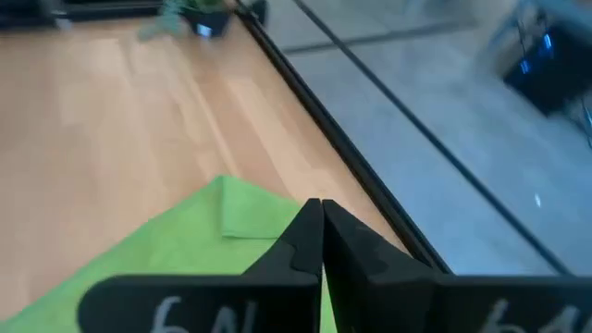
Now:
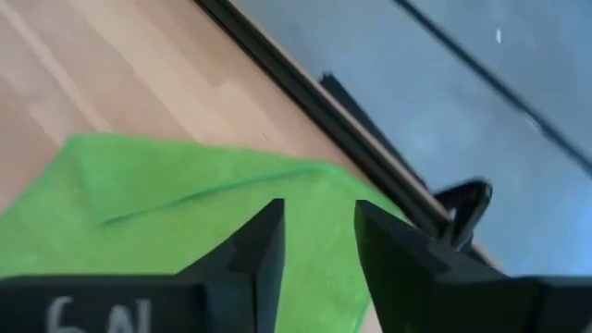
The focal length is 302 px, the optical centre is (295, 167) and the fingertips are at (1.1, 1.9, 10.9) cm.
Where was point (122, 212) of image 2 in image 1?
[238, 233]
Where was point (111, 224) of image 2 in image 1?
[229, 239]
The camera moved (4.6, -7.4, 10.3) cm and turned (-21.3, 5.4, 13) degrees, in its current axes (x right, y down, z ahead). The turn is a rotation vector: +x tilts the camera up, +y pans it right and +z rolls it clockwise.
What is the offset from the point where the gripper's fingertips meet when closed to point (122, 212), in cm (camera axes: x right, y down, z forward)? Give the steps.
In image 1: (238, 233)
Lens distortion: small
Corrected for the turn = (238, 233) rotated by (21.3, -5.4, -13) degrees = (213, 135)
Parallax in x = 213 - 122 = 91 px
Pixels from centre = 213 - 295 = -82 px
Depth = (focal length * move right - pixels from centre * move ahead) / parallax = (302 * 4.6 - (-82) * 10.3) / 91 = (1389.2 - (-844.6)) / 91 = 2233.8 / 91 = 24.5 cm
Right of the camera = (x - centre x) * depth / focal length = (122 - 295) * 24.5 / 302 = -14.0 cm
Down from the camera = (y - centre y) * depth / focal length = (212 - 167) * 24.5 / 302 = 3.7 cm
Offset = (right, down, depth) - fingertips = (-14.0, 3.7, 24.5) - (1.1, 1.9, 10.9) = (-15.1, 1.8, 13.6) cm
Would closing now pinch that exact spot? no
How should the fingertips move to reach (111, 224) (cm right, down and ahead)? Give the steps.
In image 1: (229, 239)
Lens distortion: small
Corrected for the turn = (229, 239) rotated by (21.3, -5.4, -13) degrees = (206, 143)
Parallax in x = 206 - 111 = 95 px
Pixels from centre = 206 - 295 = -89 px
Depth = (focal length * move right - pixels from centre * move ahead) / parallax = (302 * 4.6 - (-89) * 10.3) / 95 = (1389.2 - (-916.7)) / 95 = 2305.9 / 95 = 24.3 cm
Right of the camera ≈ -15.0 cm
Down from the camera ≈ 4.6 cm
Offset = (right, down, depth) - fingertips = (-15.0, 4.6, 24.3) - (1.1, 1.9, 10.9) = (-16.1, 2.7, 13.4) cm
Would closing now pinch that exact spot? no
